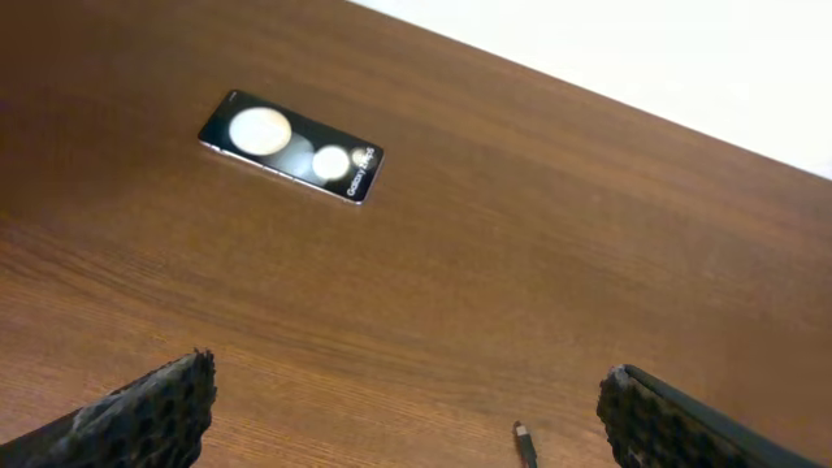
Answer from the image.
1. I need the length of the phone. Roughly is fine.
7 inches.
